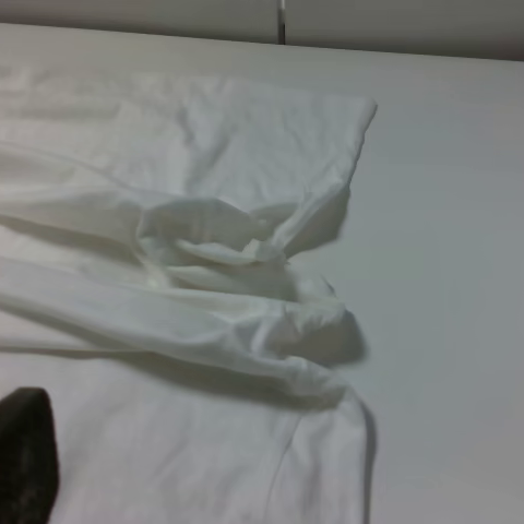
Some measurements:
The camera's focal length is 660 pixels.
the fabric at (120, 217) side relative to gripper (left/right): Left.
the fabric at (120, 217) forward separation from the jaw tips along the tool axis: 31.9 centimetres.
